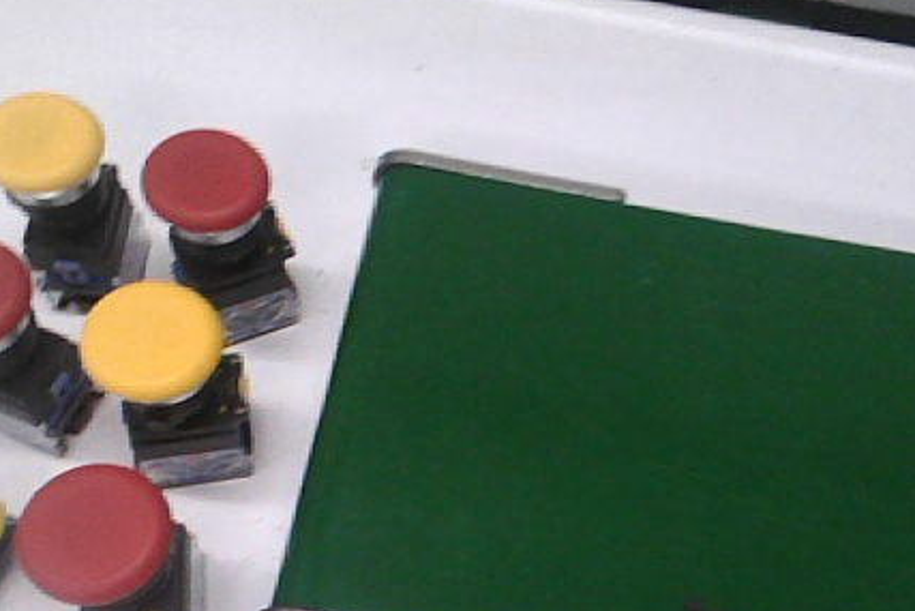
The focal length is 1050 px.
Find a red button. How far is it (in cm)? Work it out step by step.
Pixel: (95, 532)
Edge pixels: (45, 484), (145, 584)
Apparent size = √((145 - 45)² + (584 - 484)²) = 141 px
Actual size ≈ 3.8 cm
Distance from the camera = focal length · actual size / apparent size = 1050 · 3.8 / 141 = 28.3 cm
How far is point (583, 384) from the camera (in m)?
0.307
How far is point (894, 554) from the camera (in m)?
0.293
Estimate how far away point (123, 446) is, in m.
0.360
